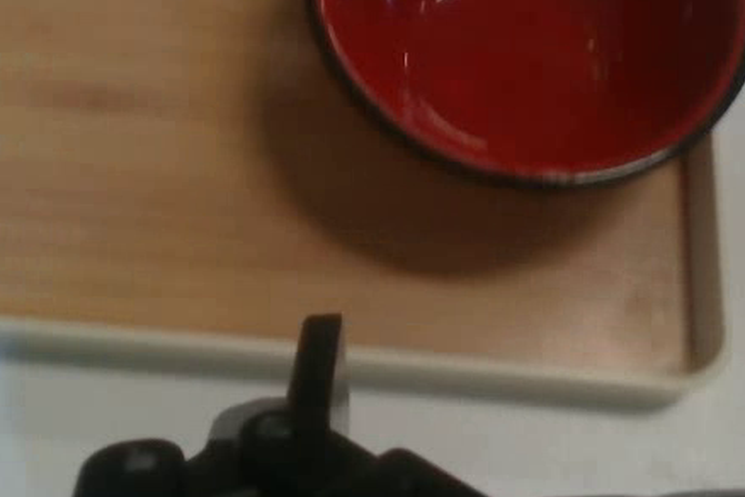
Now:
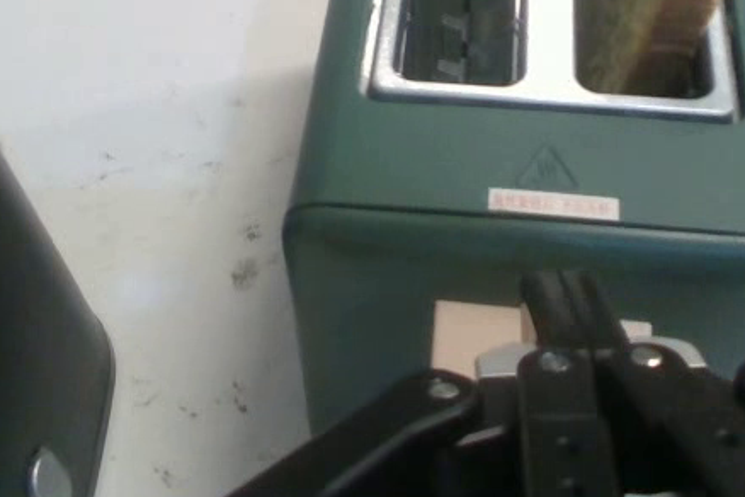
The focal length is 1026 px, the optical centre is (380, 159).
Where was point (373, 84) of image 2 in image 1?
out of view
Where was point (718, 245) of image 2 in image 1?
out of view
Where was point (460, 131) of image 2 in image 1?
out of view
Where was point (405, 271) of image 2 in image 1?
out of view
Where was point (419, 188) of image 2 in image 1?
out of view
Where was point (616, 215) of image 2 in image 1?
out of view
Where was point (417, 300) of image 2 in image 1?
out of view
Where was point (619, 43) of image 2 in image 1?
out of view
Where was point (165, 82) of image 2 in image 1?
out of view
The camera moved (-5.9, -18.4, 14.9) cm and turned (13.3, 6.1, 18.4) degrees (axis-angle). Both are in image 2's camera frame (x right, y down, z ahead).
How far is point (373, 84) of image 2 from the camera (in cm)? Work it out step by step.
In image 1: out of view, so can't triangulate
Depth ~ 26.5 cm
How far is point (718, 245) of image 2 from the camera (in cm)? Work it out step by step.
In image 1: out of view, so can't triangulate
Depth ~ 23.4 cm
